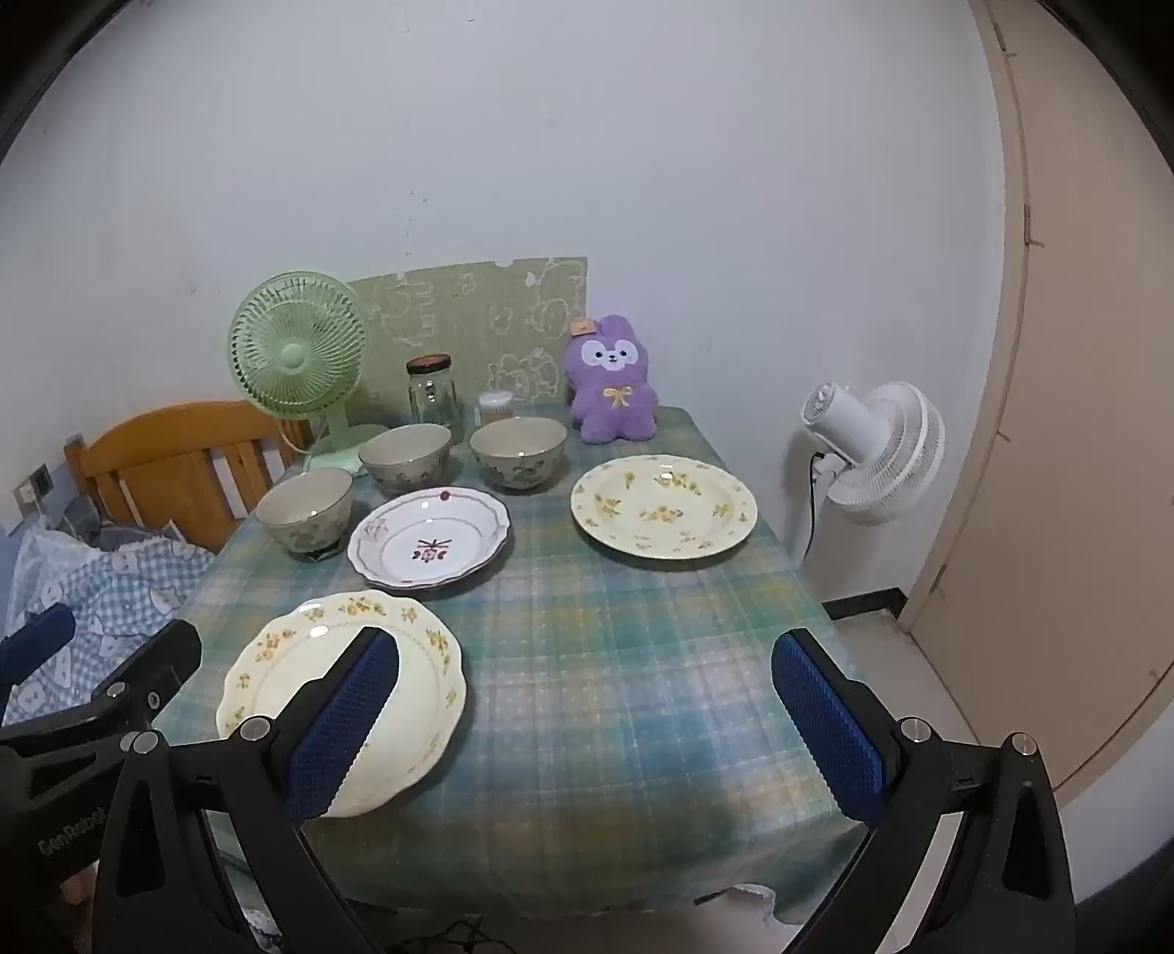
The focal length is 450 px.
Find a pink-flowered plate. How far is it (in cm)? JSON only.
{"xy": [430, 538], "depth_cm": 48.8}
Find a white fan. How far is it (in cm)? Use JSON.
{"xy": [886, 439], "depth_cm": 67.6}
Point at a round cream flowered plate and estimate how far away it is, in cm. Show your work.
Position in the image: (654, 505)
Edge pixels: (571, 507), (756, 507)
Apparent span = 756 − 571 = 185 px
Physical span ≈ 20.6 cm
Depth = focal length × physical span / apparent span = 450 × 20.6 / 185 = 50.1 cm
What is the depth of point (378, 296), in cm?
67.7
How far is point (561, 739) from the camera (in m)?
0.291
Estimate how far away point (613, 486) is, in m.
0.546
